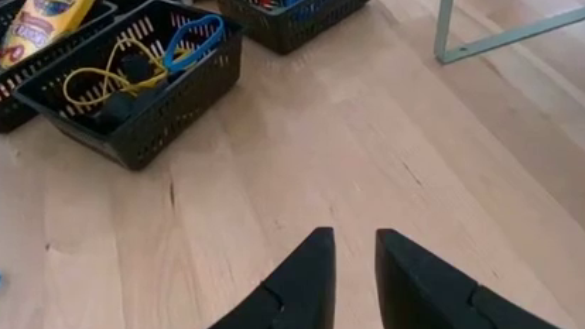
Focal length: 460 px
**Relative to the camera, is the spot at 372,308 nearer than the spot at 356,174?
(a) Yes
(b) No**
a

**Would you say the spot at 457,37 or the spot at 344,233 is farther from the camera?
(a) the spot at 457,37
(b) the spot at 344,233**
a

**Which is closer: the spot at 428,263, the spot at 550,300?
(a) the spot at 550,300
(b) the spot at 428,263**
b

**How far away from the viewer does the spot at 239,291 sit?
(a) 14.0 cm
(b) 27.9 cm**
b

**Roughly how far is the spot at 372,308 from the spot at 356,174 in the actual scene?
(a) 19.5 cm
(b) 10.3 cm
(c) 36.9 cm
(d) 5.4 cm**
b

